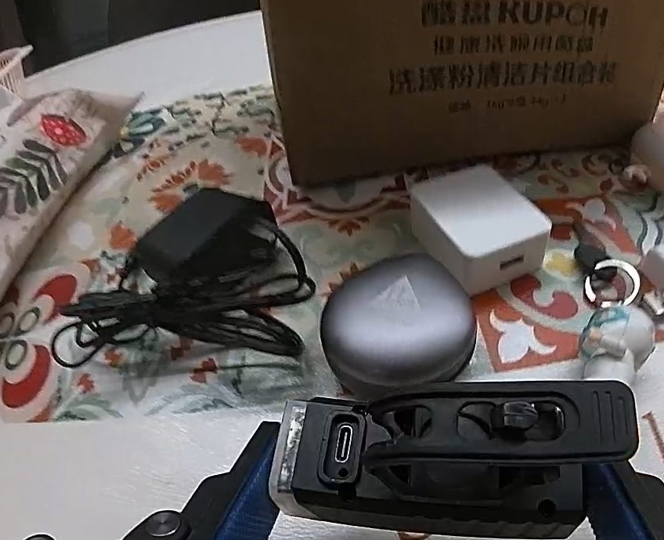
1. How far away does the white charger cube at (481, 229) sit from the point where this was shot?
7.3 inches
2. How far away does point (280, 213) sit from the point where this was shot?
9.7 inches
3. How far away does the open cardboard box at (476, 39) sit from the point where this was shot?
7.9 inches
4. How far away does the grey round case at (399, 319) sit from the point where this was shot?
6.1 inches
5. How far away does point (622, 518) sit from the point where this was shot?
2.6 inches
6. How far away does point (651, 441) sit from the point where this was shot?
5.2 inches
